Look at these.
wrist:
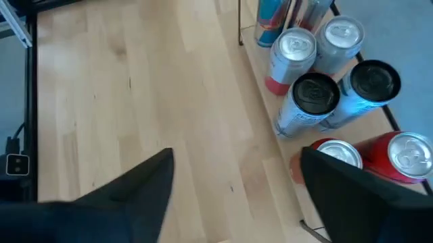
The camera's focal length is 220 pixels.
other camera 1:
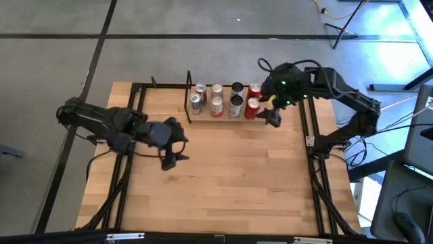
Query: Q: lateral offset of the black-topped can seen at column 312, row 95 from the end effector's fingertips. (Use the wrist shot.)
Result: right 10.1 cm
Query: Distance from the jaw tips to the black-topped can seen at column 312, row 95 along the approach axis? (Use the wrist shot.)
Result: around 15.1 cm
